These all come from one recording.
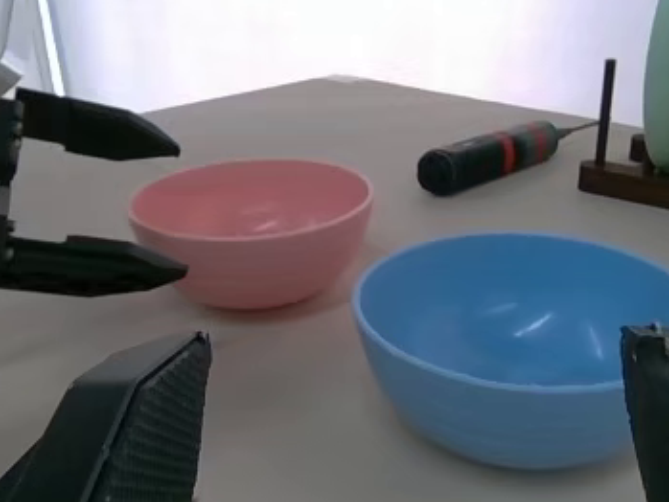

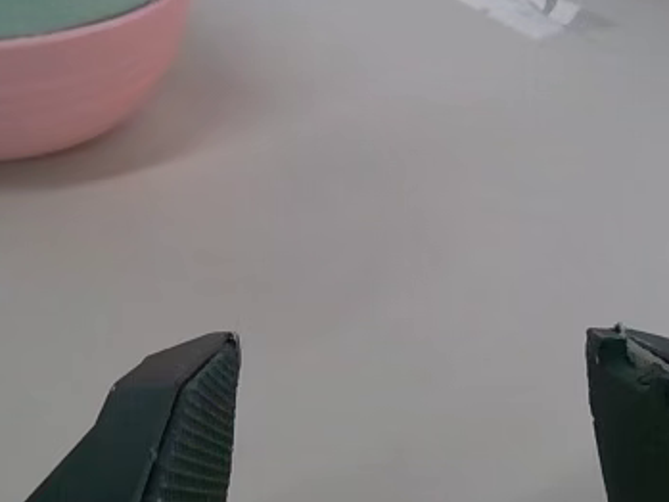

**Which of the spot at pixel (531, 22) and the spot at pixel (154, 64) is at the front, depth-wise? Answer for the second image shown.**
The spot at pixel (154, 64)

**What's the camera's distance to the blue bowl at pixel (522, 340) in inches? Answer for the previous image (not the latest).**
Approximately 13.5 inches

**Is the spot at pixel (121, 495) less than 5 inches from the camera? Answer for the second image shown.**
Yep

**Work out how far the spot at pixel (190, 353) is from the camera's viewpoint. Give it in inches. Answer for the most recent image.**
Approximately 3.5 inches

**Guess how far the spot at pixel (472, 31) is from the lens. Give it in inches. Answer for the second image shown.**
Approximately 14.7 inches

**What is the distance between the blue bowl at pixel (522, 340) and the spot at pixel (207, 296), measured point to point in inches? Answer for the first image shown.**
Approximately 6.1 inches

